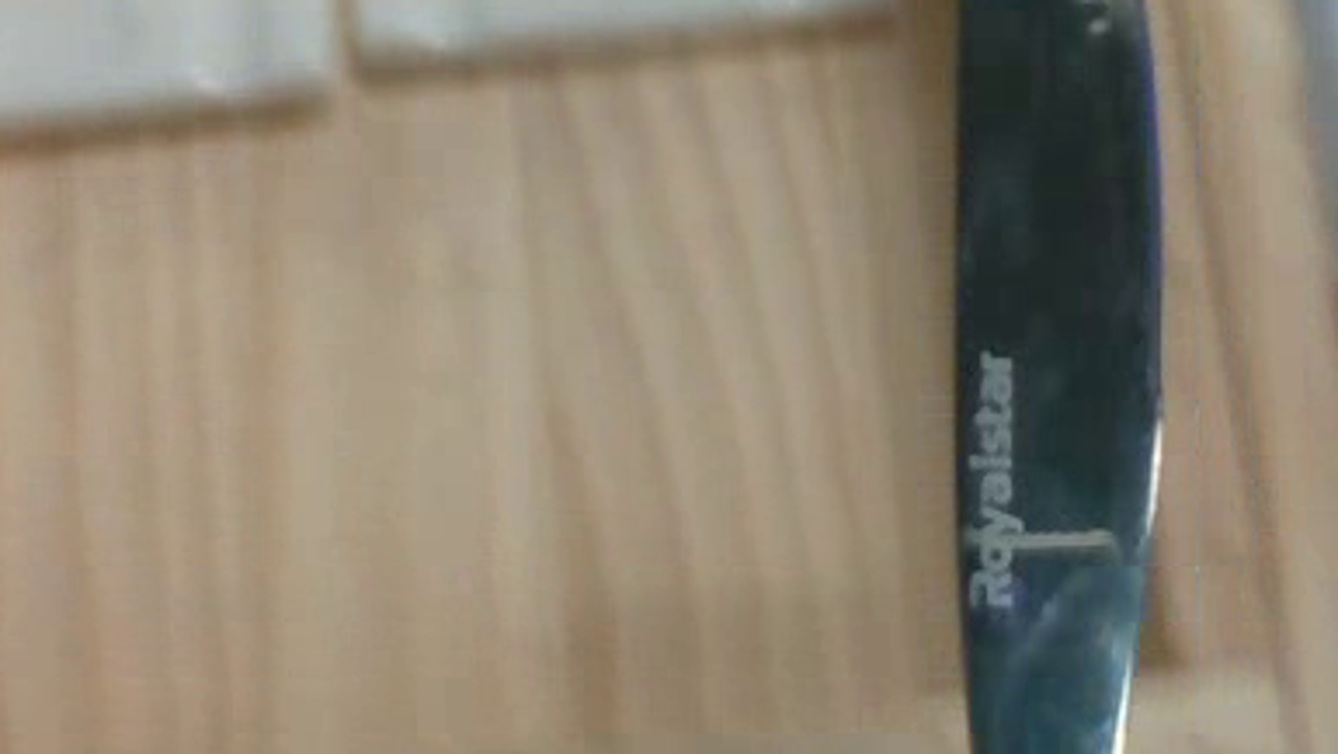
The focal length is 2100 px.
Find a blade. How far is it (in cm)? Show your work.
Pixel: (1054, 46)
Edges: (960, 356), (1159, 356)
Size in pixels = 1159 - 960 = 199 px
Physical size ≈ 1.6 cm
Distance = focal length * physical size / size in pixels = 2100 * 1.6 / 199 = 16.9 cm
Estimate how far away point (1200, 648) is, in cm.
30.9
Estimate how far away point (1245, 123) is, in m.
0.327
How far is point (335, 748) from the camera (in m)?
0.411
